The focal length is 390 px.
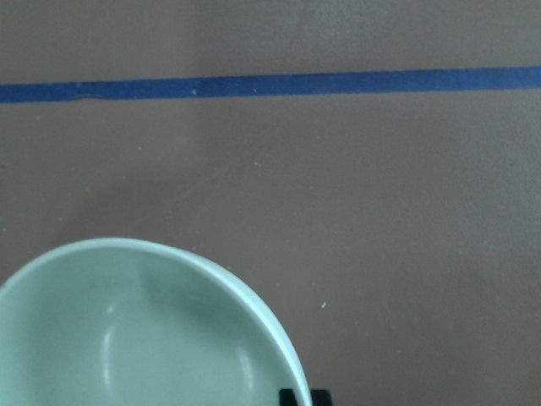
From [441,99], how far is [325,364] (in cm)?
13.3

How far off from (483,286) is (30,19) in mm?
258

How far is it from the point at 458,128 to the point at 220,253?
0.408 ft

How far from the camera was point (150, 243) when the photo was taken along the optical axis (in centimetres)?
18.3

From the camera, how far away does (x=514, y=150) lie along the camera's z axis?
6.86 inches

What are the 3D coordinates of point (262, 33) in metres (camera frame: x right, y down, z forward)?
(-0.004, -0.081, 0.188)

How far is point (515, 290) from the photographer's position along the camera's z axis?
0.172 metres

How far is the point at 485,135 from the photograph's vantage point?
176 millimetres

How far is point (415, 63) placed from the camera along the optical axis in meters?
0.180

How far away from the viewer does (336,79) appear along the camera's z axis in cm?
18.3

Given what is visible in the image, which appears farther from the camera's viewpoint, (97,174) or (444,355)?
(97,174)

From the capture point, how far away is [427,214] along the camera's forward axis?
0.582 feet

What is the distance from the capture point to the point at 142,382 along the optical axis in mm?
187

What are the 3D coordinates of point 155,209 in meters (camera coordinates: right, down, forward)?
(-0.057, 0.004, 0.192)

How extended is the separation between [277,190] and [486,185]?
0.308ft

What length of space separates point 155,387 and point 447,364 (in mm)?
135

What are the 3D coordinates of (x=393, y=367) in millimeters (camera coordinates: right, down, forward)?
(55, 75, 177)

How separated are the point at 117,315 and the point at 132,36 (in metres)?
0.137

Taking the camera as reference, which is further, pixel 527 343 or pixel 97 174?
pixel 97 174

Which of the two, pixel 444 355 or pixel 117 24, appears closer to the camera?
pixel 444 355

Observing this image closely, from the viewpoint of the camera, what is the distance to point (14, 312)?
175 mm
